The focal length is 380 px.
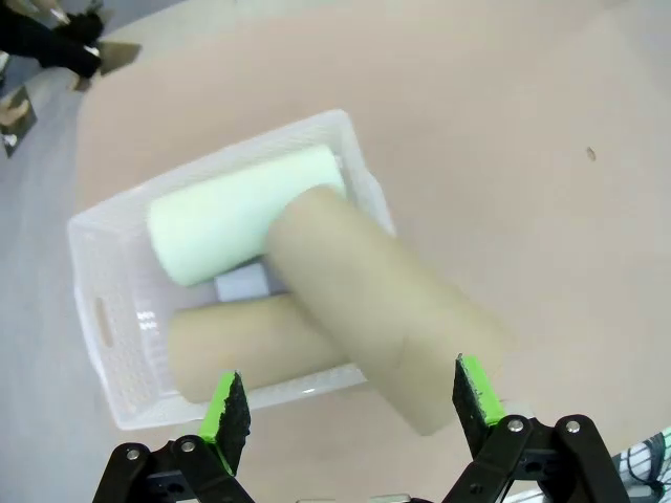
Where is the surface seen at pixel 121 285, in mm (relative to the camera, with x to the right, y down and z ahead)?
(-239, 32, 378)

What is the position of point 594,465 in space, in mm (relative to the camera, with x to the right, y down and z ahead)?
(65, 52, 68)

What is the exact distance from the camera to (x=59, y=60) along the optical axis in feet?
3.643

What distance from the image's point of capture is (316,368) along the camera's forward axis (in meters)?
0.304

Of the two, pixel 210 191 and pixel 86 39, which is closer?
pixel 210 191

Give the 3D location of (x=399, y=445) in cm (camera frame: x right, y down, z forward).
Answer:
(6.4, 18.7, 34.1)

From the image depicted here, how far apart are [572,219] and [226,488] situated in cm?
38.4

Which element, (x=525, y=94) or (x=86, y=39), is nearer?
(x=525, y=94)

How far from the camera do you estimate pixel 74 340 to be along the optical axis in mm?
1315

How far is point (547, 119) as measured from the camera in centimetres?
34.3

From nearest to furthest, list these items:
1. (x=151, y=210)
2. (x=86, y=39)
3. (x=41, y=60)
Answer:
(x=151, y=210) → (x=41, y=60) → (x=86, y=39)

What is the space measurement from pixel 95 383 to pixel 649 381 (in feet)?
5.635

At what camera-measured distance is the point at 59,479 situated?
1.283 metres

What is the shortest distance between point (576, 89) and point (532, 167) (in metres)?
0.124

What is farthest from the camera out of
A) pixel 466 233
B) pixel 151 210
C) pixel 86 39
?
pixel 86 39

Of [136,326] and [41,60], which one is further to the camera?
[41,60]

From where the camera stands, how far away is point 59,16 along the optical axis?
1.138 meters

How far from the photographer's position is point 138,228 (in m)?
0.380

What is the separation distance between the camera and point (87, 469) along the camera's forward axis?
50.27 inches

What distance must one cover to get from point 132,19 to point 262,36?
5.095 ft

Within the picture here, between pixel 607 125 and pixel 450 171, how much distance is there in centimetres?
21.0

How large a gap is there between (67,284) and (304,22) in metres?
1.506

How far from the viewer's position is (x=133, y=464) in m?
0.092
